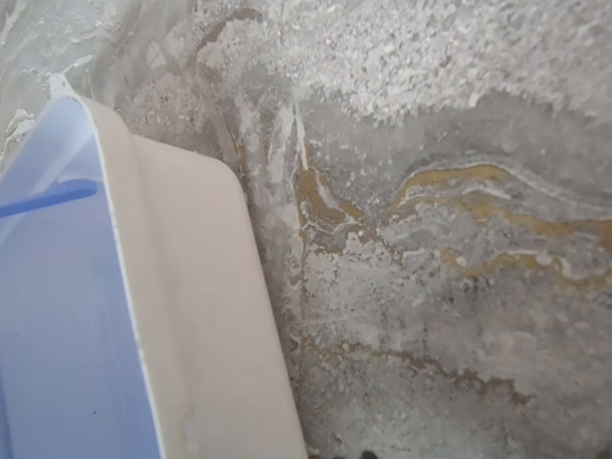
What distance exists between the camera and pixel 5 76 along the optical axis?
1.106 feet

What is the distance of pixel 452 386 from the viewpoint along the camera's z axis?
0.341 ft

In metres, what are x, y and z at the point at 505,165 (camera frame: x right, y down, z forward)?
(0.051, -0.015, 0.096)

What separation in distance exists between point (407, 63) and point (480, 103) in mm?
25

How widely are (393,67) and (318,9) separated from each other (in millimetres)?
37

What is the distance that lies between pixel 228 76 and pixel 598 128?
0.430 feet

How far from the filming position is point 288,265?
14.4 centimetres

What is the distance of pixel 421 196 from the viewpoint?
0.11 metres

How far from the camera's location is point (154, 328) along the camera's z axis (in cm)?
9.9

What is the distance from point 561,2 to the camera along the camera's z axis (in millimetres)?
88

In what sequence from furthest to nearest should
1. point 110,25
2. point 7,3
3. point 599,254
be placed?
point 7,3, point 110,25, point 599,254

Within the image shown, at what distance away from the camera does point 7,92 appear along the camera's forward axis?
33.3 cm

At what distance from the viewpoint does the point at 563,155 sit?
3.44 inches

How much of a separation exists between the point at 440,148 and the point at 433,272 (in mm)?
32

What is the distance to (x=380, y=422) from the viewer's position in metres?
0.12

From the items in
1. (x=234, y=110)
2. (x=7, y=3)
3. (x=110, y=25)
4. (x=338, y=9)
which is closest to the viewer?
(x=338, y=9)

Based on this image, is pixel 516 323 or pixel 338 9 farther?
pixel 338 9

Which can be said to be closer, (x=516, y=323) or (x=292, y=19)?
(x=516, y=323)

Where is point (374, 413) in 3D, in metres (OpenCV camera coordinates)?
(0.022, 0.055, 0.120)

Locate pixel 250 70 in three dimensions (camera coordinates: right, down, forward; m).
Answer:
(-0.020, -0.056, 0.157)

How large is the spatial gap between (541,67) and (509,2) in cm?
1.8

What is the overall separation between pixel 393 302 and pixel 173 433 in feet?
0.22

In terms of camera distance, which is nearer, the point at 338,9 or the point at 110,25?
the point at 338,9
